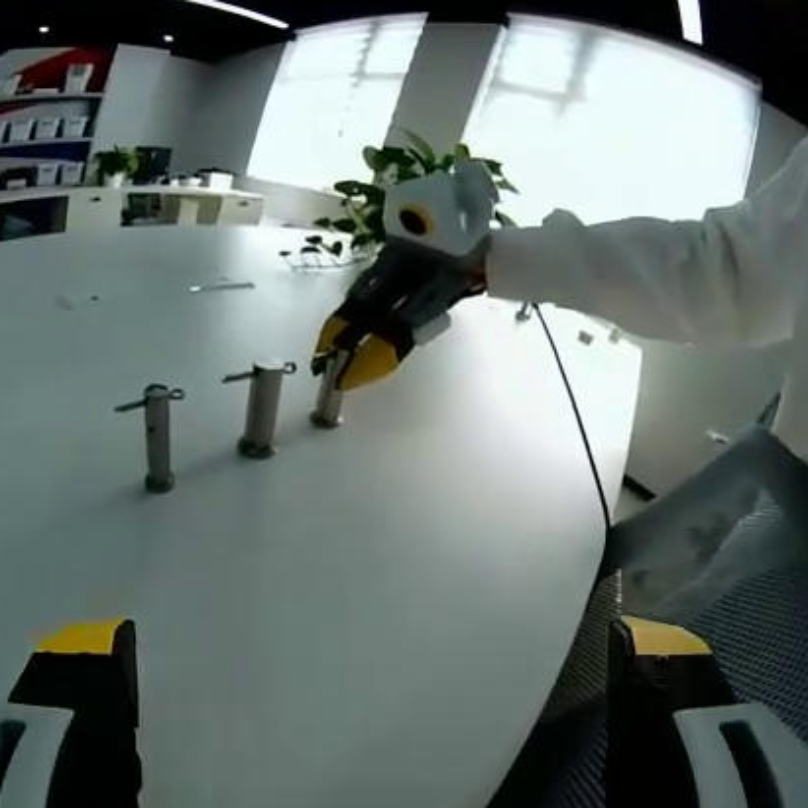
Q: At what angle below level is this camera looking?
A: 26°
